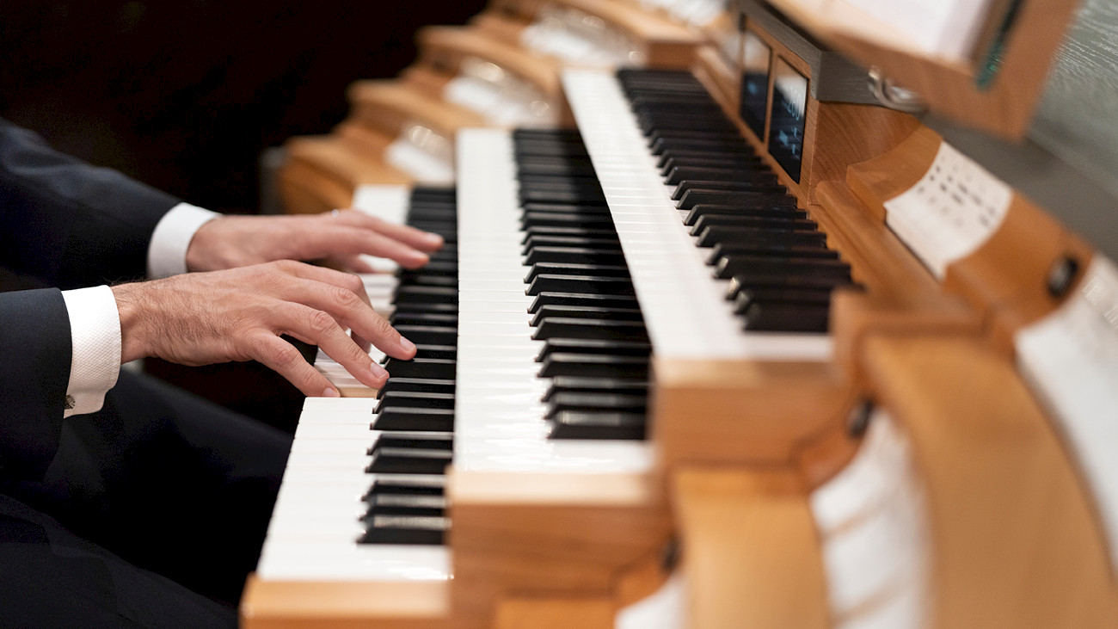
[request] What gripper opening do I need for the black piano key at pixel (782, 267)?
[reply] 1.1cm
